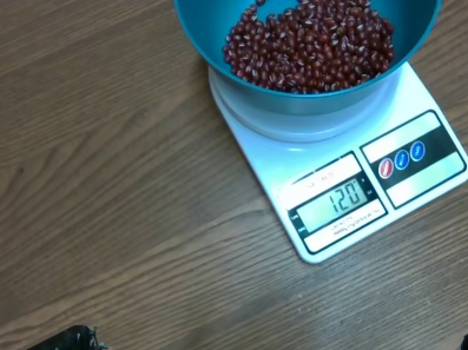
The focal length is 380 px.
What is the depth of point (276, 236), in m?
0.30
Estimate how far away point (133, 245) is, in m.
0.31
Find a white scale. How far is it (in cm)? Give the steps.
Position in the image: (355, 164)
Endpoints: (254, 171), (420, 80)
Span in the image = √((420 - 254)² + (171 - 80)²) = 189 px
Physical span ≈ 15.1 cm
Distance = focal length · physical span / span in the image = 380 · 15.1 / 189 = 30.4 cm
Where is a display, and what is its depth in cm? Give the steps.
Position in the image: (344, 198)
Endpoints: (303, 221), (361, 188)
Span in the image = √((361 - 303)² + (221 - 188)²) = 67 px
Physical span ≈ 5.2 cm
Distance = focal length · physical span / span in the image = 380 · 5.2 / 67 = 29.5 cm
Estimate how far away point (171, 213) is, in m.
0.31
